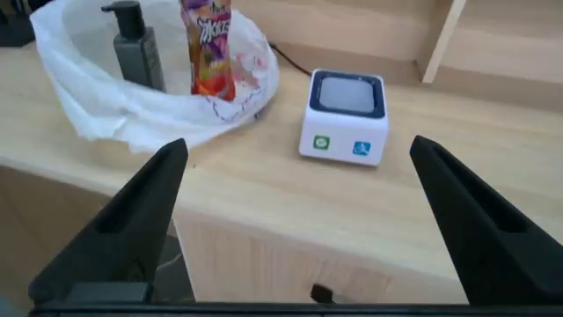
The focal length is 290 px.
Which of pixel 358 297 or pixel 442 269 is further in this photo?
pixel 358 297

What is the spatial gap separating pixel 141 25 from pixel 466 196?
391 millimetres

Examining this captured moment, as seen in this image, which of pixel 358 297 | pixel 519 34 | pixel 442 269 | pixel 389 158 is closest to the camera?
pixel 442 269

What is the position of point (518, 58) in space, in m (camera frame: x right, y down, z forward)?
(0.452, -0.191, 0.540)

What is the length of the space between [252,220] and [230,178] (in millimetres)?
58

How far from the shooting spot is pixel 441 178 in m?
0.101

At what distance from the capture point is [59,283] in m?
0.060

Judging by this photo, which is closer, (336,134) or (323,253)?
(323,253)

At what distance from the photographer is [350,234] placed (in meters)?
0.266

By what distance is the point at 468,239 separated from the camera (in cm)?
8.5

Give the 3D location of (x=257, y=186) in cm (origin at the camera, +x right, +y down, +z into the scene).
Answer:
(-2.4, 2.9, 30.2)

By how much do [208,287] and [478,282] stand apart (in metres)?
0.369

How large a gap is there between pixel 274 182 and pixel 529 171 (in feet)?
1.013

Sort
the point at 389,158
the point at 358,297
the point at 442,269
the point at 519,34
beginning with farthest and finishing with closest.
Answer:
1. the point at 519,34
2. the point at 389,158
3. the point at 358,297
4. the point at 442,269

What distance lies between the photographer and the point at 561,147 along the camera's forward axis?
1.256ft

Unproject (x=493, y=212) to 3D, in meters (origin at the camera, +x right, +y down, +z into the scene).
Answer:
(0.063, 0.016, 0.085)

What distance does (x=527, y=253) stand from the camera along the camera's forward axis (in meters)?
0.069

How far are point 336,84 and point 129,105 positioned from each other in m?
0.236

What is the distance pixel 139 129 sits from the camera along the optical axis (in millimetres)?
299

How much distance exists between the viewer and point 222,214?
27.3 centimetres

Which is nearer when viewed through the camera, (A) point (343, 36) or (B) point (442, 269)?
(B) point (442, 269)

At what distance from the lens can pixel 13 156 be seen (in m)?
0.313

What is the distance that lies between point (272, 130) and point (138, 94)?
0.526ft
